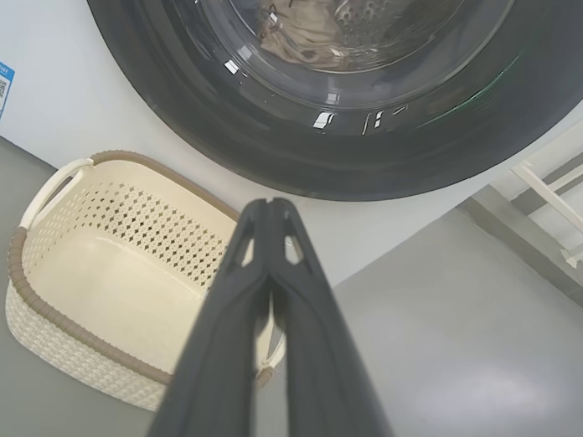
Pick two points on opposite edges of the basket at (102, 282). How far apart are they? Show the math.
Real size ≈ 24.7 cm
Endpoints: (63, 371), (156, 162)
Size in the image = √((156 − 63)² + (371 − 162)²) = 229 px
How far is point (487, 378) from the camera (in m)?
0.942
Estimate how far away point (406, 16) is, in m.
0.423
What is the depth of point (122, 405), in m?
0.450
